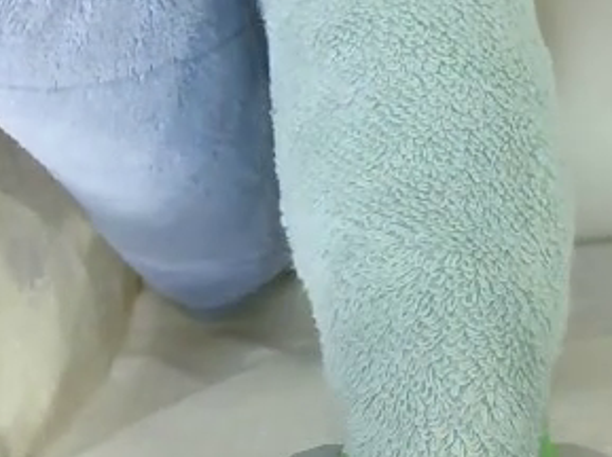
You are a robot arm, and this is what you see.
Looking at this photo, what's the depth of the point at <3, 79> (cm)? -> Approximately 15.6cm.
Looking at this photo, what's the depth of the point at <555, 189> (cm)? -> Approximately 12.1cm.
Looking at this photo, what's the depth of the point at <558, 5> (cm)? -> Approximately 25.5cm.
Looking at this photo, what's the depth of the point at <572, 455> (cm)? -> Approximately 11.2cm.
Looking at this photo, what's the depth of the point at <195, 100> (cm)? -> Approximately 19.2cm.
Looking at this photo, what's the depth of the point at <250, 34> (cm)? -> Approximately 20.2cm.
